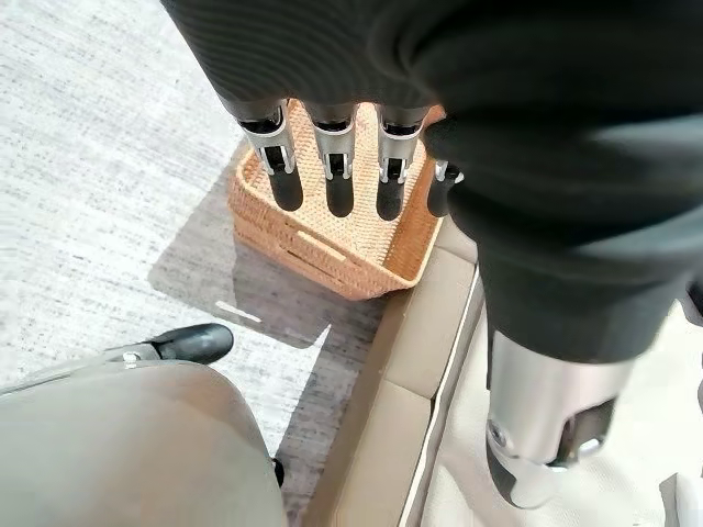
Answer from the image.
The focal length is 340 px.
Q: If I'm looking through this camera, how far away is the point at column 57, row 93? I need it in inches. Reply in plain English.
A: From the lens, the point at column 57, row 93 is about 20.8 inches away.
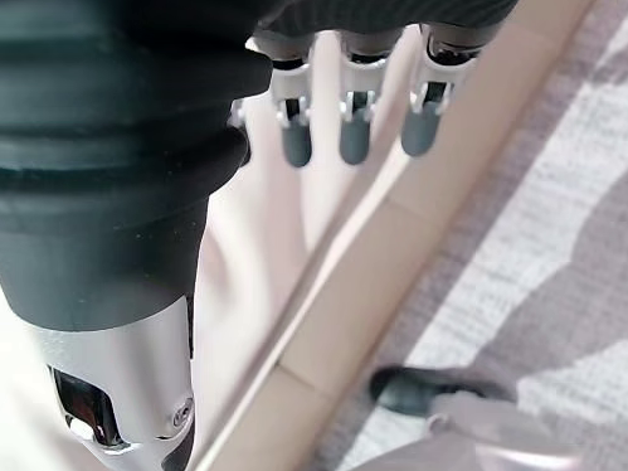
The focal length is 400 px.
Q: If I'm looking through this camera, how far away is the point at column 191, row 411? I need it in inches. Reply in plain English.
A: From the lens, the point at column 191, row 411 is about 3.2 inches away.
